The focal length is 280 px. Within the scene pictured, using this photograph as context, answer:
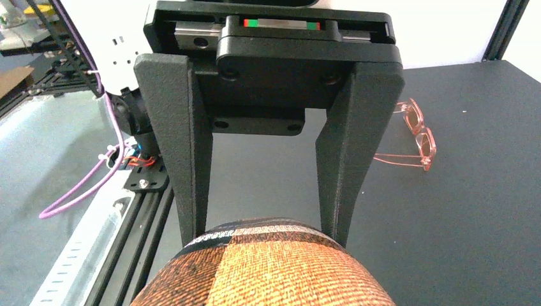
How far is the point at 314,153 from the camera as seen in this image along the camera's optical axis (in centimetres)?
47.1

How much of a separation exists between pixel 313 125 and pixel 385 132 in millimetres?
129

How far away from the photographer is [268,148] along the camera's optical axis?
494mm

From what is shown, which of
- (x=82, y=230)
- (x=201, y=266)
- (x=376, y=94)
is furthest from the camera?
(x=82, y=230)

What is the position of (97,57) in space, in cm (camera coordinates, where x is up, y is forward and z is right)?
(13.0, 36.7, -22.8)

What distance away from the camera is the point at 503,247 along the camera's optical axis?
31.9 centimetres

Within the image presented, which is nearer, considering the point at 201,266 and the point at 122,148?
the point at 201,266

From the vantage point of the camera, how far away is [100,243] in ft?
1.25

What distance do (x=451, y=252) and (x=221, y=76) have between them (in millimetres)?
348

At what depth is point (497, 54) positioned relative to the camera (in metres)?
0.66

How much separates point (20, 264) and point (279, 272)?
1.548ft

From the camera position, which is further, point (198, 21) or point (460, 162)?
point (460, 162)

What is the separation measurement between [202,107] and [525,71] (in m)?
0.78

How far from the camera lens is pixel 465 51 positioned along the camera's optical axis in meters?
0.68

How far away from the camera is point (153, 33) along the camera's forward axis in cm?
10.3

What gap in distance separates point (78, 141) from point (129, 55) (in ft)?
1.03

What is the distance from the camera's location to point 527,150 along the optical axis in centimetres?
42.3

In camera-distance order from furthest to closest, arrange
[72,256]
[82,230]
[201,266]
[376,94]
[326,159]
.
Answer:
1. [82,230]
2. [72,256]
3. [326,159]
4. [376,94]
5. [201,266]

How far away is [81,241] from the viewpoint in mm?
386

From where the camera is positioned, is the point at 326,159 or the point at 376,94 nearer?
the point at 376,94

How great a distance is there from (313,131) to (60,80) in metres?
0.79

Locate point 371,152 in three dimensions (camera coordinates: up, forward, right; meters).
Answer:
(0.001, 0.110, 0.042)

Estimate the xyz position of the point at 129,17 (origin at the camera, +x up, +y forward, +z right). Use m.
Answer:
(0.179, 0.358, -0.181)
